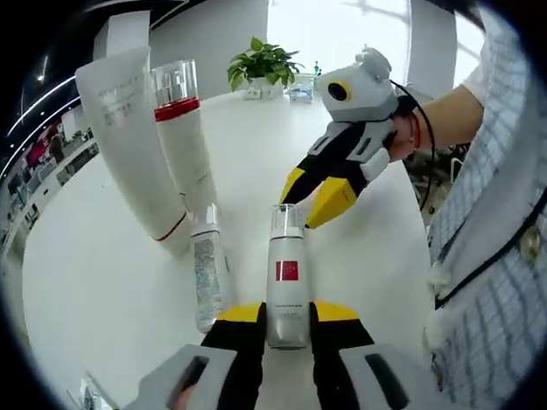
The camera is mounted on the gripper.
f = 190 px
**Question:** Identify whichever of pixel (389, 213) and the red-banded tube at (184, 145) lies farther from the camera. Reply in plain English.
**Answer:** Seen from the camera, of pixel (389, 213) and the red-banded tube at (184, 145) the further one is pixel (389, 213).

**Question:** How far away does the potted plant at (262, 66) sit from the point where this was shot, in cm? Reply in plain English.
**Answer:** The photo places the potted plant at (262, 66) at a depth of 74.1 centimeters.

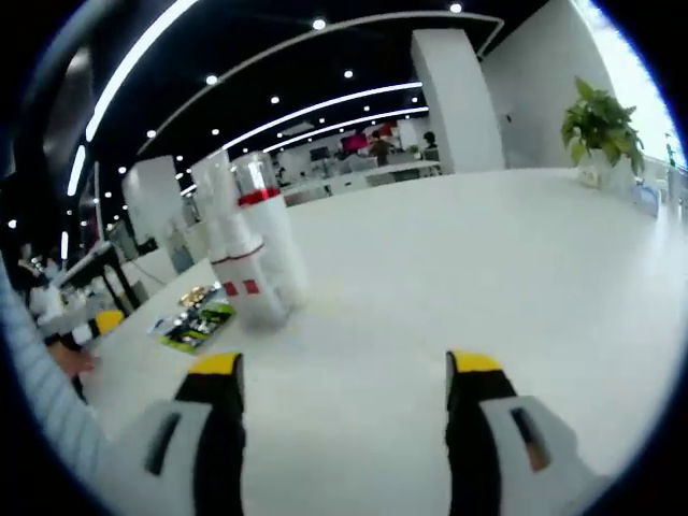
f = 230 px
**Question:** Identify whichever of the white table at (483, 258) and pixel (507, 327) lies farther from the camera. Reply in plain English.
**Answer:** Seen from the camera, of the white table at (483, 258) and pixel (507, 327) the further one is the white table at (483, 258).

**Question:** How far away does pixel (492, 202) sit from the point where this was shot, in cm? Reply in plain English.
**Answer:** The photo places pixel (492, 202) at a depth of 41.0 centimeters.

